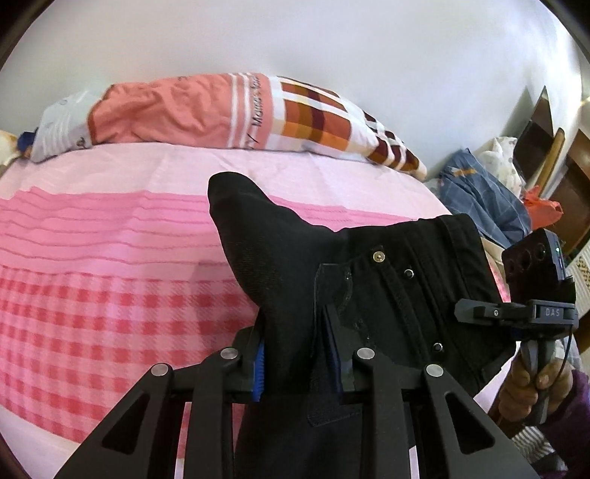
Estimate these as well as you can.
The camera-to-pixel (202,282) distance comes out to 0.21 m.
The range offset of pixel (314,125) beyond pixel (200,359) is 0.27 m.
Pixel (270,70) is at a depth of 0.43 m.
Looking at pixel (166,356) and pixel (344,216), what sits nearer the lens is pixel (166,356).
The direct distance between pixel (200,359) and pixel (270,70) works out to 0.56 m.
